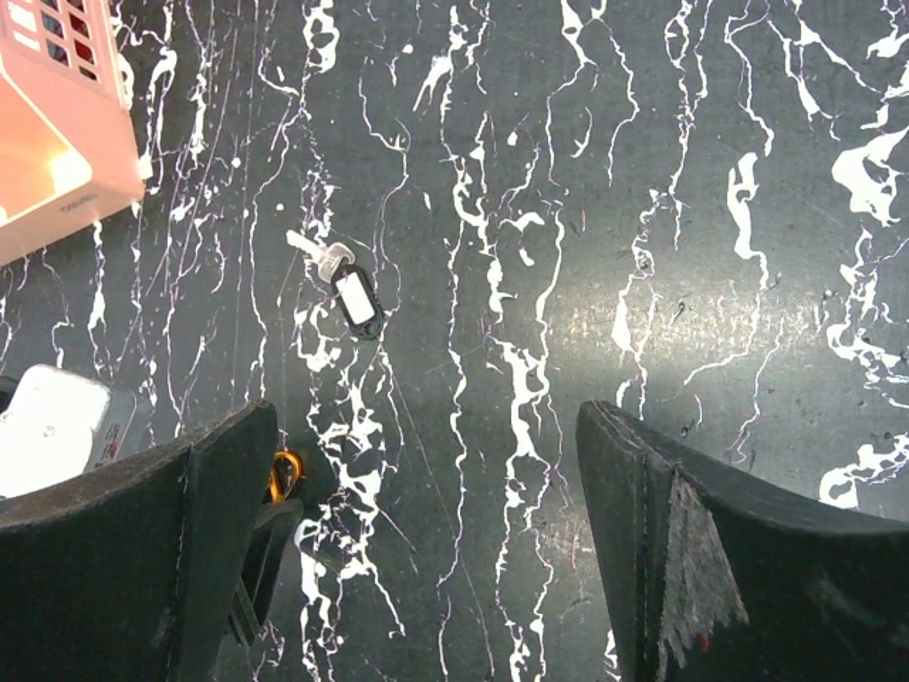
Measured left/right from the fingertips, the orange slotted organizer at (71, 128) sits 0.232m left.
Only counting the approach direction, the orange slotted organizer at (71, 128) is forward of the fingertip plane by 0.252m.
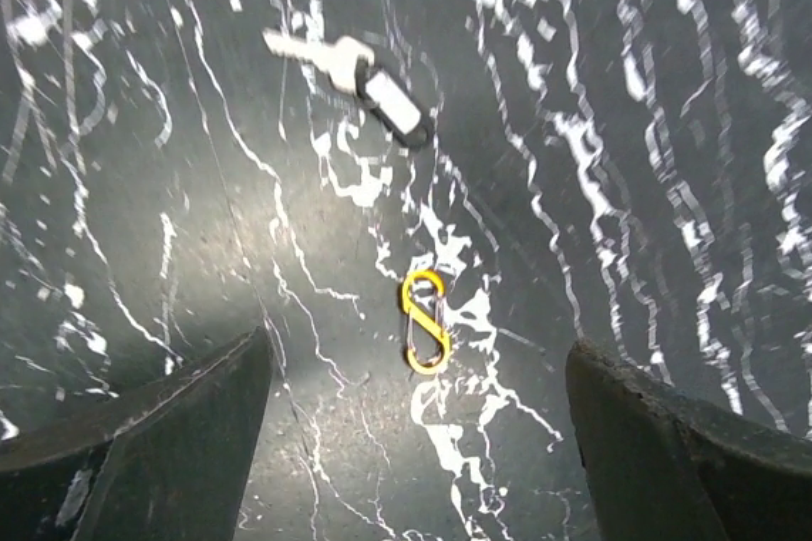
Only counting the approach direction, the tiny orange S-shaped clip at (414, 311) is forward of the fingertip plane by 0.082m.
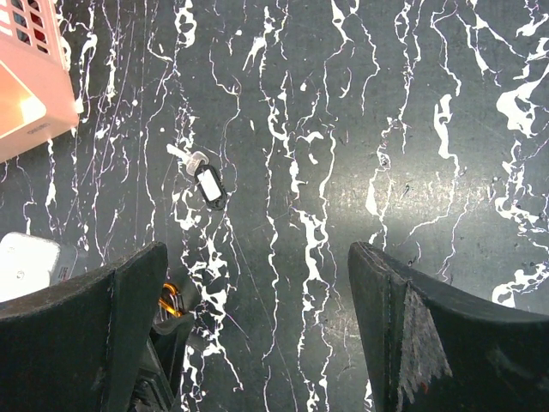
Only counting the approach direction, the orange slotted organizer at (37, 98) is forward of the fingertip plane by 0.231m.
